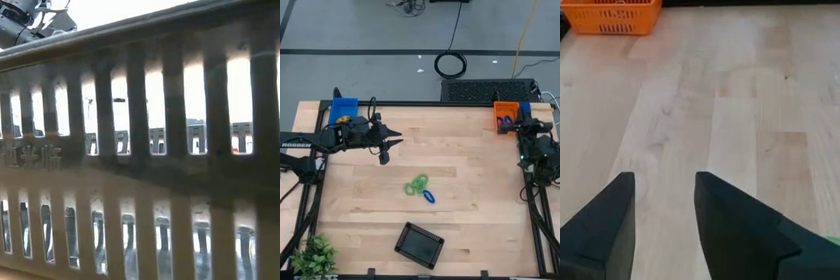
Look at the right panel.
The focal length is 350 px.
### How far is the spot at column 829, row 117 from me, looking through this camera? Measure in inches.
The spot at column 829, row 117 sits about 15.9 in away.

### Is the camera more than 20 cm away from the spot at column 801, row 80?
yes

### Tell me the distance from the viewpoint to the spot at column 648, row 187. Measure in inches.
Its depth is about 13.3 in.

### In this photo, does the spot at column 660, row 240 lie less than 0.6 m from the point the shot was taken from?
yes

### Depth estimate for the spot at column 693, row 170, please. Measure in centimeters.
Depth: 35.3 cm.

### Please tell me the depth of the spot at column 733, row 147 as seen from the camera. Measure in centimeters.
Looks like 37.4 cm.

